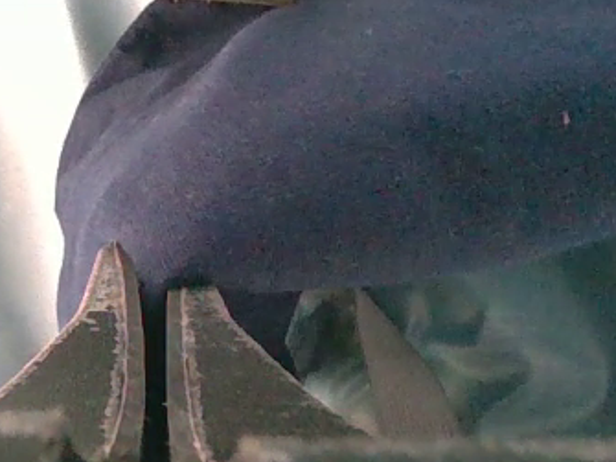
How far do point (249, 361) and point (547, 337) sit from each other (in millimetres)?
191

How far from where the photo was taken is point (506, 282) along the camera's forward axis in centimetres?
27.2

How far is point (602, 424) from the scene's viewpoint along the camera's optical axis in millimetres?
249

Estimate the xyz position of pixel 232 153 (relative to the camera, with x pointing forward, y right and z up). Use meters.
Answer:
(0.138, -0.013, 0.014)

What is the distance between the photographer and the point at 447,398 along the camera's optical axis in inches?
10.37

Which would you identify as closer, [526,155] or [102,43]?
[526,155]

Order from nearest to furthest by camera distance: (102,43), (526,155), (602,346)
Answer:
(526,155) → (602,346) → (102,43)

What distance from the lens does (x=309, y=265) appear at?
139 mm

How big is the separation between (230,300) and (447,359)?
0.16 m

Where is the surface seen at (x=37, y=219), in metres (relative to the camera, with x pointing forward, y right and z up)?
(0.384, -0.136, 0.005)

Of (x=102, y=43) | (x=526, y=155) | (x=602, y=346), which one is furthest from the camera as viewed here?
(x=102, y=43)

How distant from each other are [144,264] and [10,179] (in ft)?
0.97

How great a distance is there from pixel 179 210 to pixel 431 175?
0.05 m

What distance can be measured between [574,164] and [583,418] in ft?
0.39

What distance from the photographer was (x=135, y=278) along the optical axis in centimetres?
11.9

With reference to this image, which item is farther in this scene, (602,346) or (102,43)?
(102,43)

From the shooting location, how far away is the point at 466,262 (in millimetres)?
158

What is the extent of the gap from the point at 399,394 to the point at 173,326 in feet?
0.54

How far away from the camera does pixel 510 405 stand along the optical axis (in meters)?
0.26

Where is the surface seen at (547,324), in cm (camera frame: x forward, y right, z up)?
(26.6, 7.2, -2.9)

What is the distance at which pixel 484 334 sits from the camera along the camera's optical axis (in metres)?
0.27

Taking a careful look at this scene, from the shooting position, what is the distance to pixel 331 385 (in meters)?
0.28
